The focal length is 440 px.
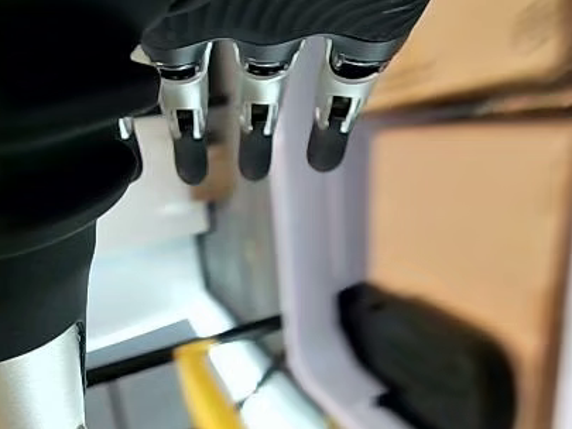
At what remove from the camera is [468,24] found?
0.38 metres

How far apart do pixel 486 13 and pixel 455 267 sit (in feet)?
0.76

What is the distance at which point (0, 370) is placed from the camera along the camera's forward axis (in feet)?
0.23

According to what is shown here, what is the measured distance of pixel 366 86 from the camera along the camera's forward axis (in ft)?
0.48

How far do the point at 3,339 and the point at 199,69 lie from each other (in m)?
0.10

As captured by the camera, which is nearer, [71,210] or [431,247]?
[71,210]

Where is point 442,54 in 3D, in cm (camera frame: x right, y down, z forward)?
(12.9, -13.3, 40.6)

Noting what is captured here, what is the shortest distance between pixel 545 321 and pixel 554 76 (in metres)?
0.20

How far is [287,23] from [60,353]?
0.08 meters

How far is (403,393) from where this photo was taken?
0.52 meters

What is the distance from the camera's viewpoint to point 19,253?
5.8 centimetres

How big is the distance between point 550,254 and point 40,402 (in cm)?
40.6

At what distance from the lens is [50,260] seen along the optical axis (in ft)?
0.21

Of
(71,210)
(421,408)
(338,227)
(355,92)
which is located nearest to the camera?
(71,210)

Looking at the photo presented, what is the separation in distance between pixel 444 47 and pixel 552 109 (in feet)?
0.32

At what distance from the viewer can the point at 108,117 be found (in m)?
0.06

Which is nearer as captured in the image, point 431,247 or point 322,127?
point 322,127

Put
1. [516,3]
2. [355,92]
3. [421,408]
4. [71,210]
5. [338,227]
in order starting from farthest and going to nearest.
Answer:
1. [338,227]
2. [421,408]
3. [516,3]
4. [355,92]
5. [71,210]

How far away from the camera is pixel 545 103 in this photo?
1.256ft

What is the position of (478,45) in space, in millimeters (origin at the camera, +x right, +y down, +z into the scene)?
(147, -130, 380)

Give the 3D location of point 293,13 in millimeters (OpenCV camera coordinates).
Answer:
(1, -38, 90)

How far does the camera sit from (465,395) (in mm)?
432

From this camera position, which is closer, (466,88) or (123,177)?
(123,177)
